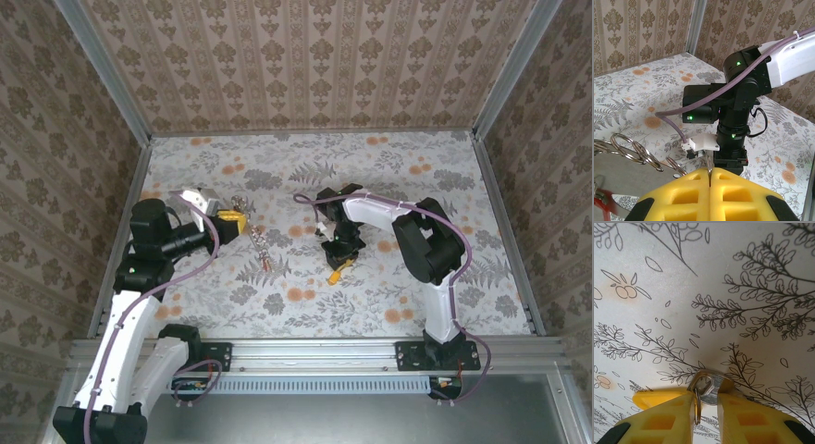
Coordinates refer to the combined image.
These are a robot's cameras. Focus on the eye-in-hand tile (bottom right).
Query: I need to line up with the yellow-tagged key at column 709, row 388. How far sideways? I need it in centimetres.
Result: 0.2 to the right
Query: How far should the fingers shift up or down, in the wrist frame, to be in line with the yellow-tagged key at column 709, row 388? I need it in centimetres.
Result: 0.7 up
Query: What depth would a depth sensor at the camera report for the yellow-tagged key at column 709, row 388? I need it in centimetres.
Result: 9.2
